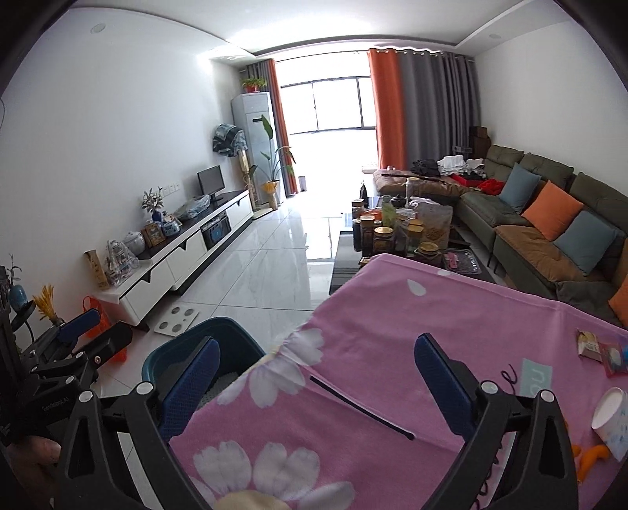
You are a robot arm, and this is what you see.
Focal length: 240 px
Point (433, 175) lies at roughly 7.9 ft from the camera.
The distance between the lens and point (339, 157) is 12.6 ft.
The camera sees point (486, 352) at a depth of 0.7 ft.
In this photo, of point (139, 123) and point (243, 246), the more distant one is point (243, 246).
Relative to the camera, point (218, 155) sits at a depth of 8.6 ft.
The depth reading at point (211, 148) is 8.2 ft.
